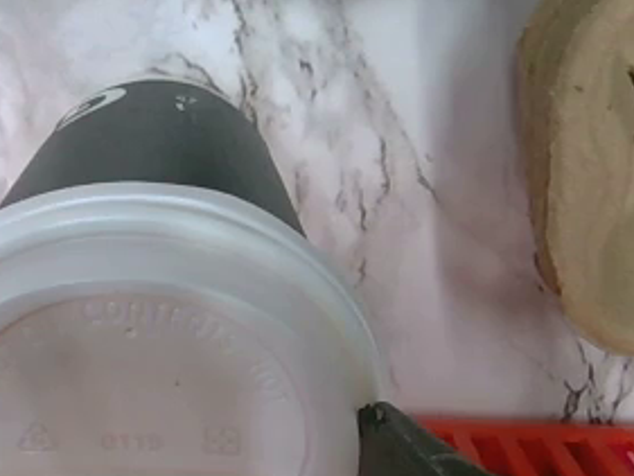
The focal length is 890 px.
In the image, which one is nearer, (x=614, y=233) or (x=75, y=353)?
(x=75, y=353)

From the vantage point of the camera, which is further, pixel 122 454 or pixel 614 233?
pixel 614 233

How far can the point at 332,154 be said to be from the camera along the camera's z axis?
0.268 m

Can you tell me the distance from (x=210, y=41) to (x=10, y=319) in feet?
0.460

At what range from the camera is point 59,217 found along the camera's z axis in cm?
12.8

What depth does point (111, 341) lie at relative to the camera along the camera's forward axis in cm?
13.1

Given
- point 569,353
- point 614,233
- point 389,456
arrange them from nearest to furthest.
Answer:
point 389,456 → point 614,233 → point 569,353

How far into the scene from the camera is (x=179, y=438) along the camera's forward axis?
0.140m

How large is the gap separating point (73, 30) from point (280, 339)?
0.489ft

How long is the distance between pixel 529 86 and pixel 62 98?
12.8cm

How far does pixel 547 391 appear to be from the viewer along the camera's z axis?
31.1 cm

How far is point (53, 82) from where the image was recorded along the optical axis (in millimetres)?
252

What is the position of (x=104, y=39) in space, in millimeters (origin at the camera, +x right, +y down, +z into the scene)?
(-60, -56, 248)

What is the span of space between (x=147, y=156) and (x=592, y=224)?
0.106m

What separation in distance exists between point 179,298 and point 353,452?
1.59 inches

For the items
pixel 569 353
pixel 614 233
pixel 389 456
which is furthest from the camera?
pixel 569 353

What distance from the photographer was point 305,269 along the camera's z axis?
0.137 metres

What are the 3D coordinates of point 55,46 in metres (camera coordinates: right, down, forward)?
(-0.074, -0.055, 0.247)

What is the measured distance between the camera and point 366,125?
264mm

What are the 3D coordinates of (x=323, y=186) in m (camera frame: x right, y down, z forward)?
(0.001, -0.015, 0.272)

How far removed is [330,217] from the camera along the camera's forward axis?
10.90 inches

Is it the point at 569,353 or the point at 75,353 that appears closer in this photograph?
the point at 75,353

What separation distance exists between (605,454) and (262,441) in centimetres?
18.0
